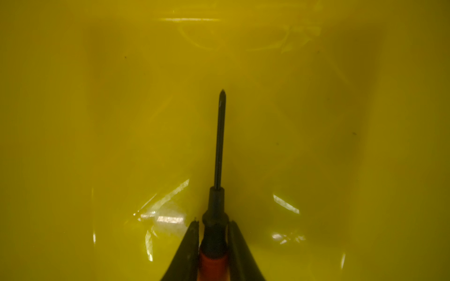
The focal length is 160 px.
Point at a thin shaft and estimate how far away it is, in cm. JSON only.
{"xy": [220, 136], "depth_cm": 8.7}
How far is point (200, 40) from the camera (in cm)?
8.3
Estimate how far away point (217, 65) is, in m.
0.086
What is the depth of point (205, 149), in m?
0.094
